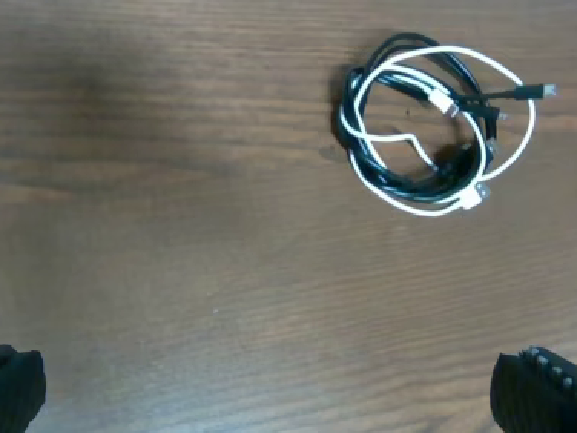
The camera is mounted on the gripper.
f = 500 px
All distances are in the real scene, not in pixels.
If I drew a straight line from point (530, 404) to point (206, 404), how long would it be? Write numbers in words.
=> Twenty-three centimetres
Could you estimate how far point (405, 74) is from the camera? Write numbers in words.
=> Thirty-seven centimetres
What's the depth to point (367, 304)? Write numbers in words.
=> Thirty-three centimetres
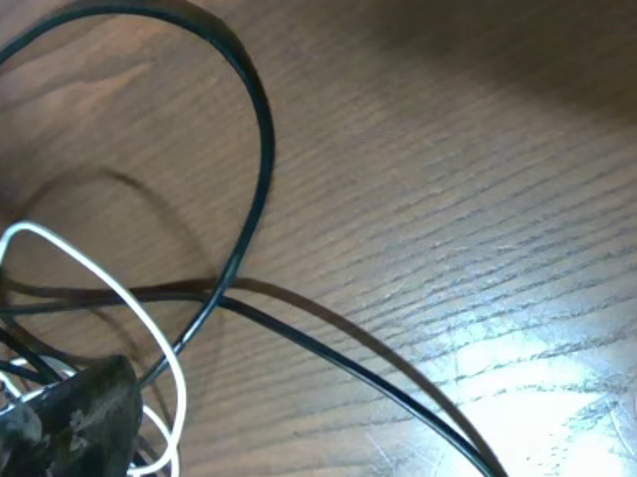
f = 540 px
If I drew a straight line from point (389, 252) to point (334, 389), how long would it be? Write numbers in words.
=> Six centimetres
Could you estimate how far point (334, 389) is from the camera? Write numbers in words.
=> Twenty-two centimetres
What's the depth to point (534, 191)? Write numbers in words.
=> Seventeen centimetres
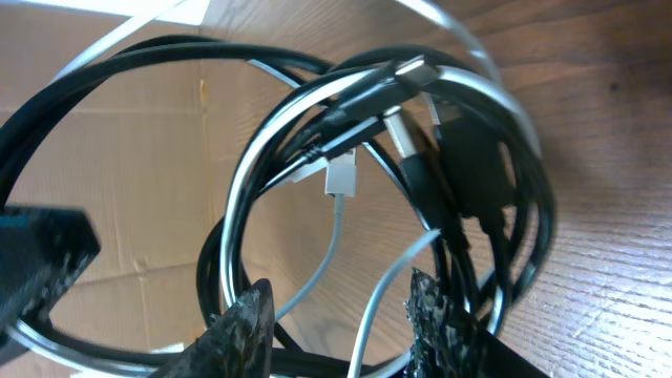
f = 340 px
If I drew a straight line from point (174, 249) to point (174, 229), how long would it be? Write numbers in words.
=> Five centimetres
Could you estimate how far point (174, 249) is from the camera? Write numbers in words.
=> Eighty-five centimetres
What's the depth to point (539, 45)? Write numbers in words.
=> Fifteen centimetres
